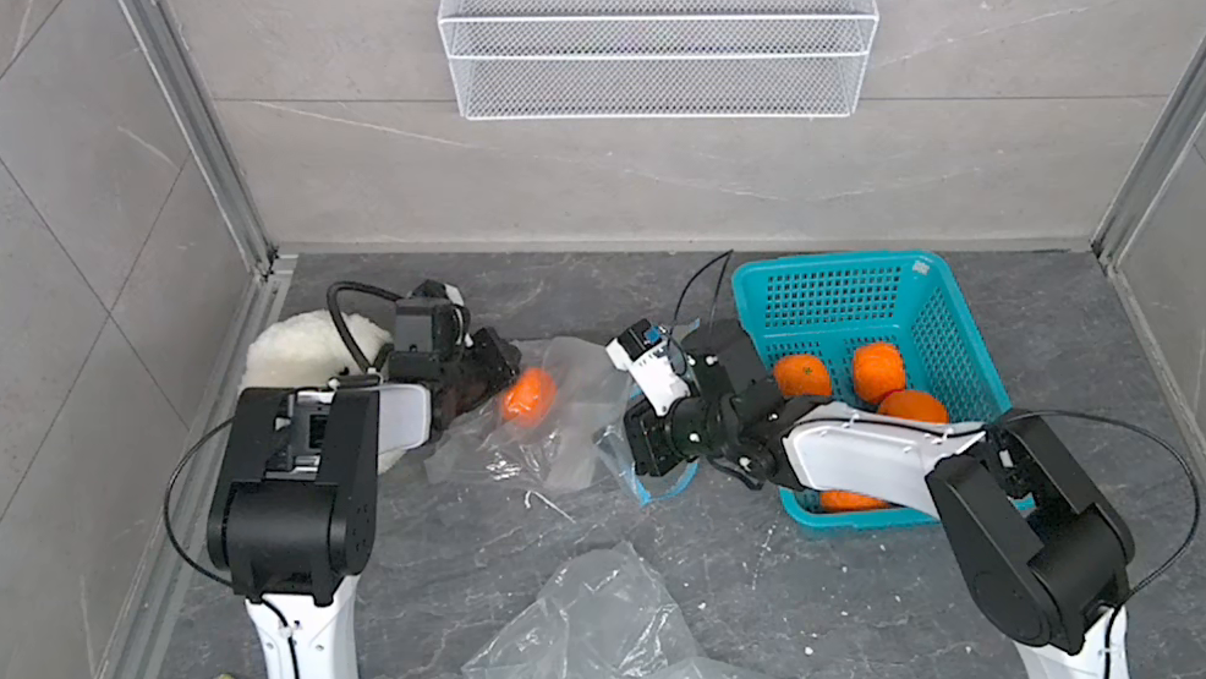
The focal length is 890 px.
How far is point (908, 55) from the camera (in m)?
1.04
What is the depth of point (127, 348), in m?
0.97
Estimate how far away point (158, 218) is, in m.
1.03
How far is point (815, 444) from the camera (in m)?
0.71
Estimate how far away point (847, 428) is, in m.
0.70
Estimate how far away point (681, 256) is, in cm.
122.6
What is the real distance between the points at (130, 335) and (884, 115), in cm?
90.5
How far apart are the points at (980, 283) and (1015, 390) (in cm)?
18.0
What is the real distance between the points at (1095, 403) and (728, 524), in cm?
47.7
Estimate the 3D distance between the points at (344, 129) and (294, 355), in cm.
38.0
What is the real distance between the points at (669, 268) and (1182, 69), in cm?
66.3
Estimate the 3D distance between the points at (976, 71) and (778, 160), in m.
0.26
